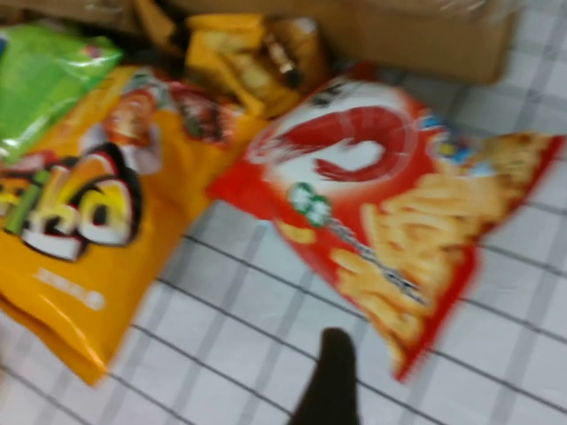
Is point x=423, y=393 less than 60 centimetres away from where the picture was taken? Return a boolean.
True

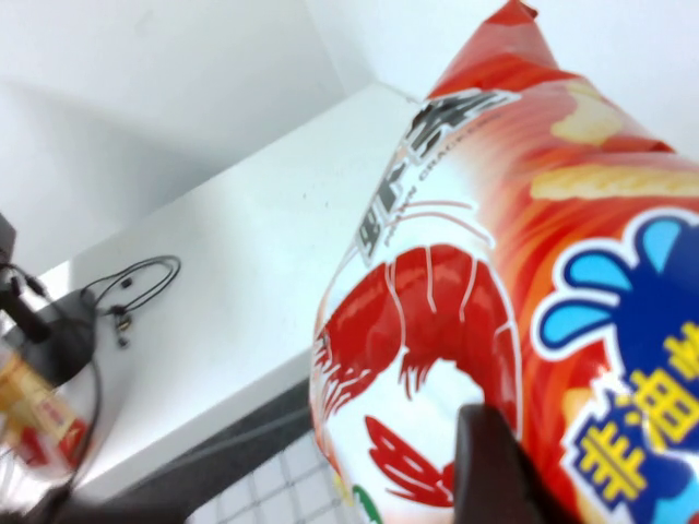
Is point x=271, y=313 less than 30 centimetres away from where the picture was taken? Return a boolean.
False

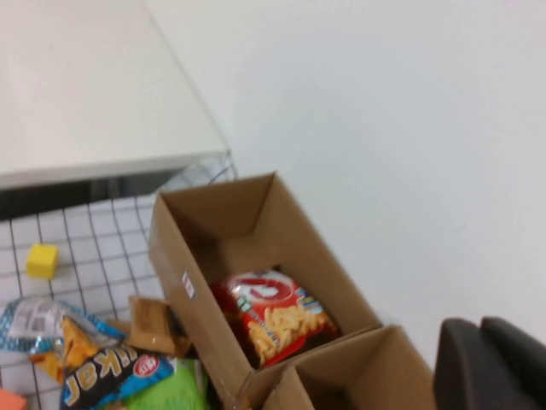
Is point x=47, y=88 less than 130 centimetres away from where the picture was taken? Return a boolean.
True

